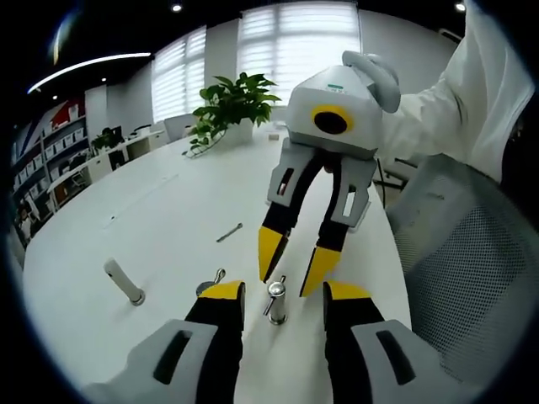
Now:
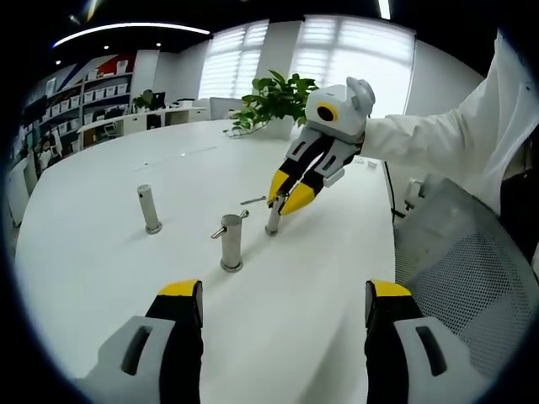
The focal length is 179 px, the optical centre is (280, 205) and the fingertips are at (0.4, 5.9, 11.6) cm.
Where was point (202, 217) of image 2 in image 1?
[184, 269]
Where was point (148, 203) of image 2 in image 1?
[121, 277]
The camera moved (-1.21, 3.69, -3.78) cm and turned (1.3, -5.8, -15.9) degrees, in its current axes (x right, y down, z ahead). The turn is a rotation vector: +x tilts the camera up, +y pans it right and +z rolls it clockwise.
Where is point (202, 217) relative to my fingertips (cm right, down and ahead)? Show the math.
In image 1: (184, 269)
Lens distortion: too large to triangulate
Depth: about 25.0 cm
Right of the camera: about -11.7 cm
Down from the camera: about 1.8 cm
From the fingertips = (right, down, depth) - fingertips = (-11.7, 1.8, 25.0) - (0.4, 5.9, 11.6) = (-12.1, -4.1, 13.4) cm
Between the fingers? no
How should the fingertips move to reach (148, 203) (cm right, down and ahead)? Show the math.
In image 1: (121, 277)
Lens distortion: too large to triangulate
Depth: about 17.9 cm
Right of the camera: about -16.6 cm
Down from the camera: about -0.3 cm
From the fingertips = (right, down, depth) - fingertips = (-16.6, -0.3, 17.9) - (0.4, 5.9, 11.6) = (-17.0, -6.2, 6.3) cm
Between the fingers? no
